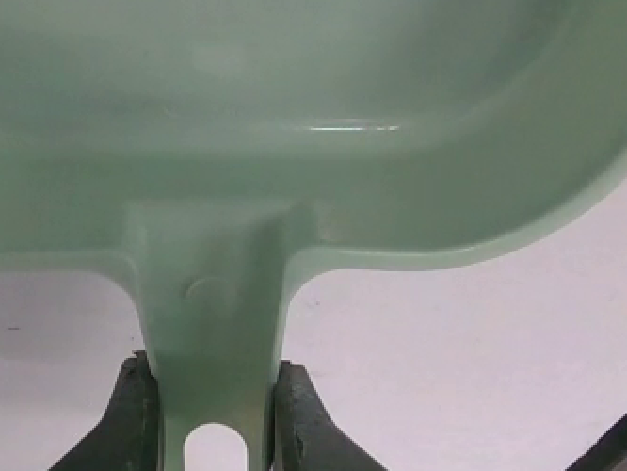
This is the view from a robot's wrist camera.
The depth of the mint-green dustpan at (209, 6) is 5.0in.
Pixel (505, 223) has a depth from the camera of 5.1in.
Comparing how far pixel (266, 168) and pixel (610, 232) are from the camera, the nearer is pixel (266, 168).
